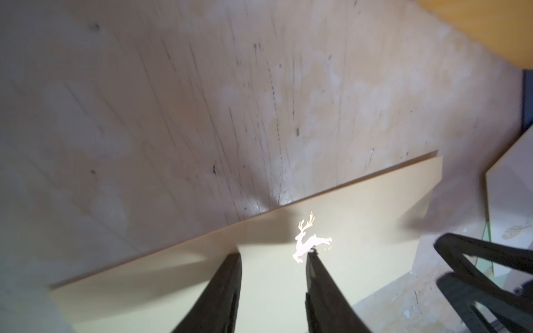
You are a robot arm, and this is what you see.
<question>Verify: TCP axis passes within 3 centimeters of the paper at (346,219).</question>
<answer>No</answer>
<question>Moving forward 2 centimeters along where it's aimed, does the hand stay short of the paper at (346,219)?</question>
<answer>Yes</answer>
